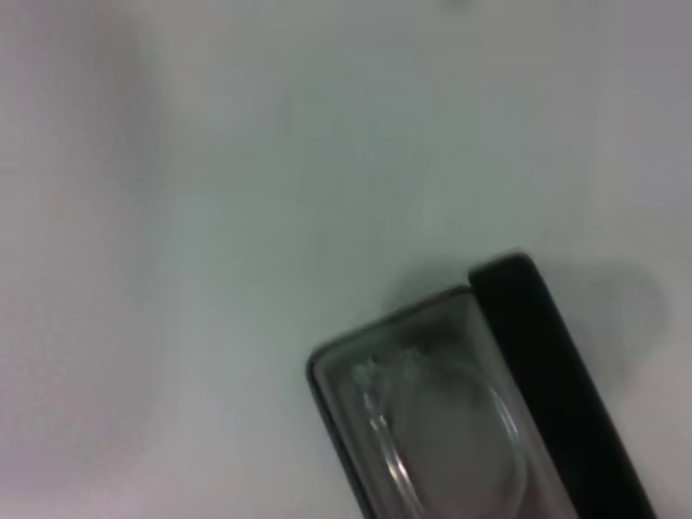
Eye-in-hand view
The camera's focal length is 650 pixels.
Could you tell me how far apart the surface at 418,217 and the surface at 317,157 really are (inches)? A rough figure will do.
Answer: Roughly 2 in in a straight line.
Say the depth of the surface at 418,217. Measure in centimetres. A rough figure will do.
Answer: The surface at 418,217 sits about 26 cm away.
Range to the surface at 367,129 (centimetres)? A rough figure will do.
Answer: 26 cm from the camera.
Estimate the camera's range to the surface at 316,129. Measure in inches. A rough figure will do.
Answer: 10 in.
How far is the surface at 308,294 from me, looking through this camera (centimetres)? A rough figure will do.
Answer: Looks like 24 cm.
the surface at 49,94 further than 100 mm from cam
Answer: Yes.
